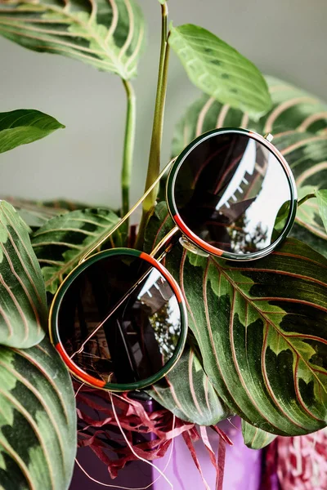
> Report the depth value at the green frame rim near (55, 322). Round it.
26 centimetres.
> Estimate the sunglasses lens near (123, 327)'s real width, not how big it looks in the image. Round it.
5 centimetres.
> Give me the width of the green frame rim near (55, 322), please. Round it.
6 centimetres.
